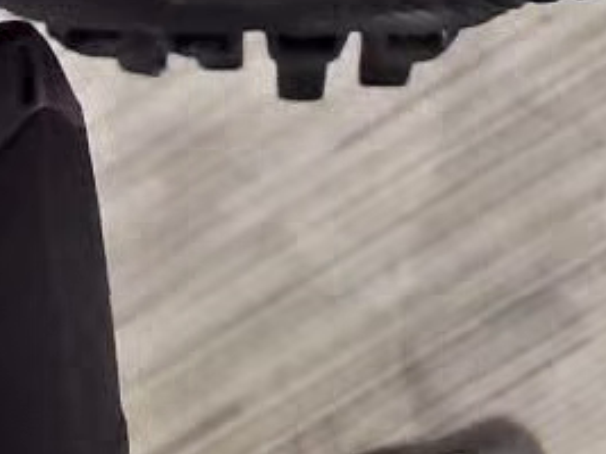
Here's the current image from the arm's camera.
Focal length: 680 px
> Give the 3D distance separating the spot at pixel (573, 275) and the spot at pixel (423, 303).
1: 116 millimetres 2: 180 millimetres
1: 116 millimetres
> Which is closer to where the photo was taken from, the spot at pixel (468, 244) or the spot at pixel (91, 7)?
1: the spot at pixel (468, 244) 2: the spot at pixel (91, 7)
2: the spot at pixel (91, 7)
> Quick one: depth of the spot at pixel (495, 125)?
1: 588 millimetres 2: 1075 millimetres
1: 588 millimetres
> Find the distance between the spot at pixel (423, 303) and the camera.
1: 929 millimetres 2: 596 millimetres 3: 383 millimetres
2: 596 millimetres
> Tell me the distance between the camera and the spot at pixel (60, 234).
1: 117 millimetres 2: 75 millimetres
2: 75 millimetres
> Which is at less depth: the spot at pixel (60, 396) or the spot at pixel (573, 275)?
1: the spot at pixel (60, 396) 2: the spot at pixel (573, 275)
1: the spot at pixel (60, 396)
